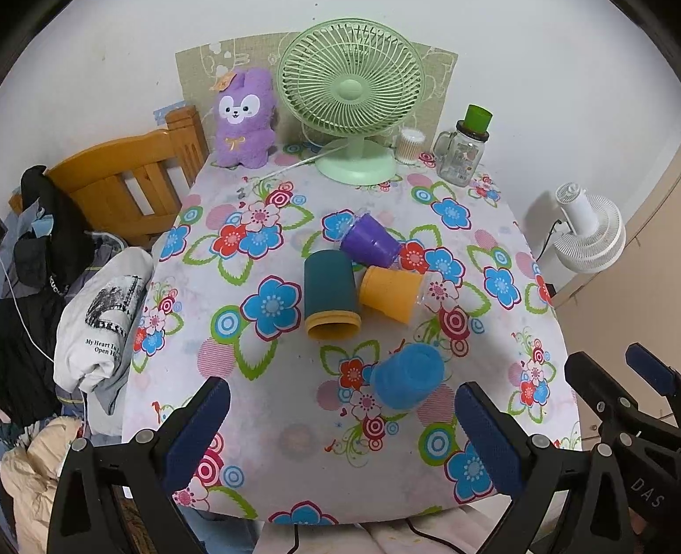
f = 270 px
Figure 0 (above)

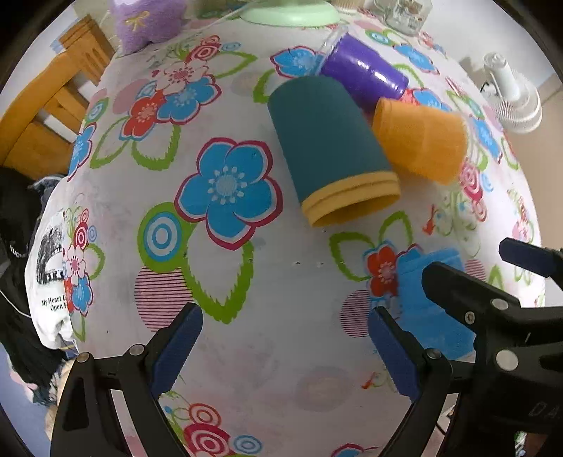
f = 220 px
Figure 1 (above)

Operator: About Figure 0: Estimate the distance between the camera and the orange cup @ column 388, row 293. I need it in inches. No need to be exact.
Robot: 13
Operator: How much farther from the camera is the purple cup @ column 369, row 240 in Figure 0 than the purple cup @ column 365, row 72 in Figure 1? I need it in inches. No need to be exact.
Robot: 9
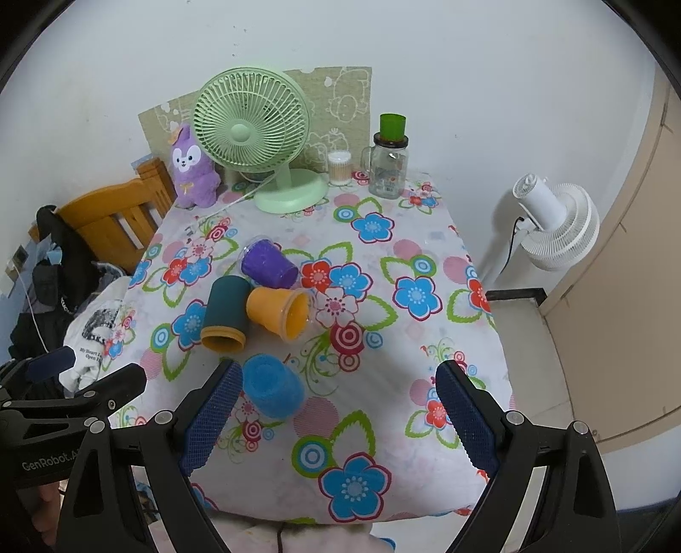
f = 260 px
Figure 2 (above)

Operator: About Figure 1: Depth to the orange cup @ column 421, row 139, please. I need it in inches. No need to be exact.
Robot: 5
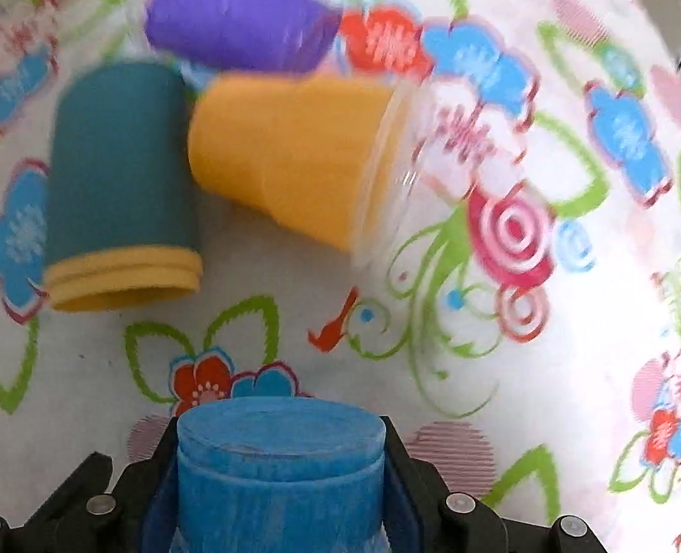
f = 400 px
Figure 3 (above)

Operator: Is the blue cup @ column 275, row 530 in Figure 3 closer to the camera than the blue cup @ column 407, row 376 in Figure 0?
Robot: yes
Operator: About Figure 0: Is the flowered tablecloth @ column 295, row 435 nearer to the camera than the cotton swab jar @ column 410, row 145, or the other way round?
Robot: flowered tablecloth
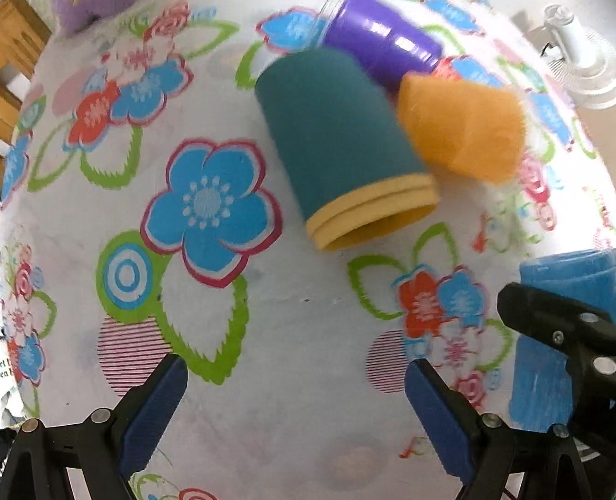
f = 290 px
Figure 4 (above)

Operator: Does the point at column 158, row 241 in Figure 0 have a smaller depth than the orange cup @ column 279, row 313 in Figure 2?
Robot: no
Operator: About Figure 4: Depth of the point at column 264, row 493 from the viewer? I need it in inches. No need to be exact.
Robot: 5
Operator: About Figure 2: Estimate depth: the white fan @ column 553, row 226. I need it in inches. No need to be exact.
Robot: 21
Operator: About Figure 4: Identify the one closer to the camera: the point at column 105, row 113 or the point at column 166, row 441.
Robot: point at column 166, row 441
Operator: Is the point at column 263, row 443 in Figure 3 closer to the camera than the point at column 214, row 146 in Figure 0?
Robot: yes
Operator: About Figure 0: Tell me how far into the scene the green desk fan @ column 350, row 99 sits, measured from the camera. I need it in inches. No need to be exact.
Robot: 13
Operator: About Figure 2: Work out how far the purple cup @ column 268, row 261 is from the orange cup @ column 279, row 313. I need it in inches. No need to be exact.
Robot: 4
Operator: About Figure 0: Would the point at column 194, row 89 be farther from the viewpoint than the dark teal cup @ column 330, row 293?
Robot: yes
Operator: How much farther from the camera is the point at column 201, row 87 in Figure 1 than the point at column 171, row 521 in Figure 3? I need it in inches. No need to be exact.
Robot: 4
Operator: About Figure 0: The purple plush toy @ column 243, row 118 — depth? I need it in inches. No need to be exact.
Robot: 18
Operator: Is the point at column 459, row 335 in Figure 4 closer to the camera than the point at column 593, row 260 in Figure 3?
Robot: yes
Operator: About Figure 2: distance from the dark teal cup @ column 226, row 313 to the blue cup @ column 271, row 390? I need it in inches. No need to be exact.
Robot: 6
